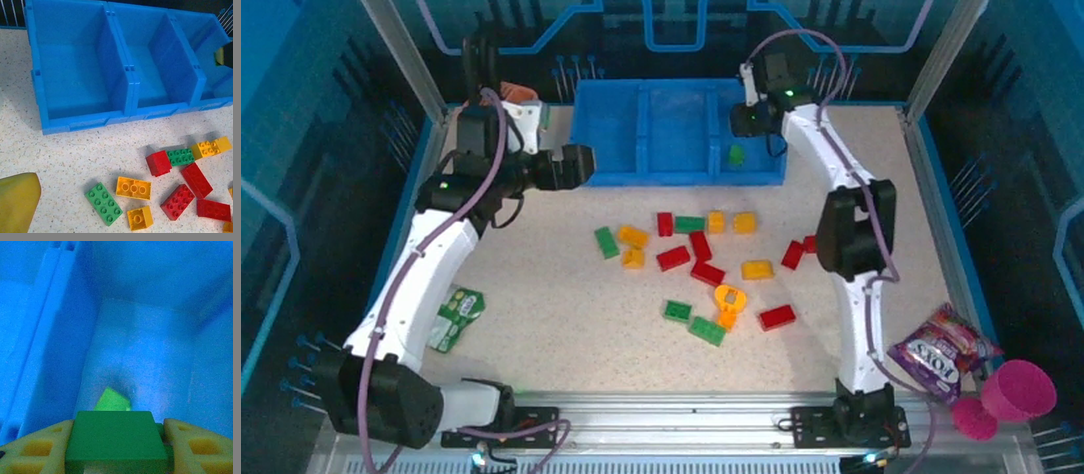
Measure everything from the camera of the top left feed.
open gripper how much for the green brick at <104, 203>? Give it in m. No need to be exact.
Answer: 0.03
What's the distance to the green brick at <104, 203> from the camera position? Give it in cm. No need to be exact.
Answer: 32
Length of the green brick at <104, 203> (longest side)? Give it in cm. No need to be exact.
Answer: 6
